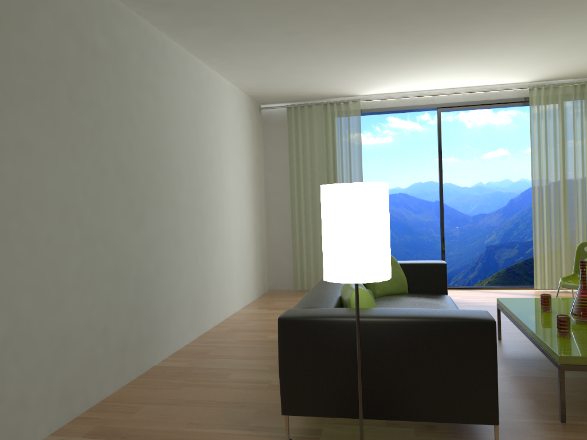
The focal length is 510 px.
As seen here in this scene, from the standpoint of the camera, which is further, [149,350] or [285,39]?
[285,39]

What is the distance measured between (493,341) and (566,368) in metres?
0.64

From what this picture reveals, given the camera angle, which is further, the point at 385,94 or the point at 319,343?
the point at 385,94

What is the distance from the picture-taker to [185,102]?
458 cm

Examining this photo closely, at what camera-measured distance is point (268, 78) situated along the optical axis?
5724mm

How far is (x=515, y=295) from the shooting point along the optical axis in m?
6.18

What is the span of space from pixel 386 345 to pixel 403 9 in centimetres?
268

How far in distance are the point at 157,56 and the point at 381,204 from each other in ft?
9.16

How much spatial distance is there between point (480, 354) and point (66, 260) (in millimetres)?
2234

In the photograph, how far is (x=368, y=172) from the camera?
1296 cm

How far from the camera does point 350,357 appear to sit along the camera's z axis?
2.39 meters

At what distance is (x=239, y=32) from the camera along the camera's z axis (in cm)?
423

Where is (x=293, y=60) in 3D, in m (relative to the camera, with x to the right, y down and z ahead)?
(0.00, -1.59, 5.08)

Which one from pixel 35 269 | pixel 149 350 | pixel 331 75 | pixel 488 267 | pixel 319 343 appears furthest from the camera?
pixel 488 267

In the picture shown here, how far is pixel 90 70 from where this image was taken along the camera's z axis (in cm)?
316

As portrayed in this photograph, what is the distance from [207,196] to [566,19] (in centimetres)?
352

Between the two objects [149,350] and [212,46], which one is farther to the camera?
[212,46]

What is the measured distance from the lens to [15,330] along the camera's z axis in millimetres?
2475

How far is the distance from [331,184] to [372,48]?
10.4 feet

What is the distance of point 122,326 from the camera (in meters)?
3.43

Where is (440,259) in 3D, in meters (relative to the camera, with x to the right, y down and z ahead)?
(3.70, 0.99, 12.79)

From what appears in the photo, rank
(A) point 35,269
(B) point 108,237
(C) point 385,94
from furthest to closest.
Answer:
1. (C) point 385,94
2. (B) point 108,237
3. (A) point 35,269

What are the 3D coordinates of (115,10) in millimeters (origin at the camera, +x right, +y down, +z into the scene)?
(-1213, -1432, 3465)
